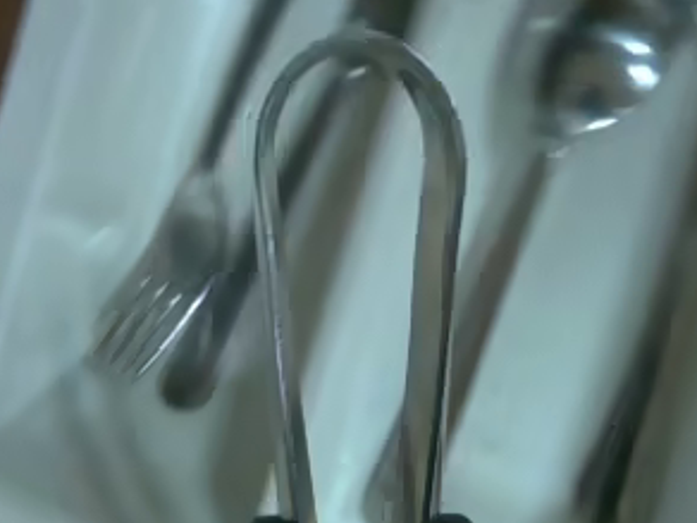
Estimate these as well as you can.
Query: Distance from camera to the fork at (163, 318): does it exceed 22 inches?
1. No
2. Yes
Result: 1
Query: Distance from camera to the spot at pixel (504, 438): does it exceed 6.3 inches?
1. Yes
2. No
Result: 1
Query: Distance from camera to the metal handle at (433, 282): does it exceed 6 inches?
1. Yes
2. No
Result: 1
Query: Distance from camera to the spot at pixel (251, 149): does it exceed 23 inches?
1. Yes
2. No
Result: 2
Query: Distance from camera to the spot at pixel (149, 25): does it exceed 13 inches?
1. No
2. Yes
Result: 1
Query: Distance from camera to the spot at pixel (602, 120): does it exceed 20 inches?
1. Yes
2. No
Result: 2
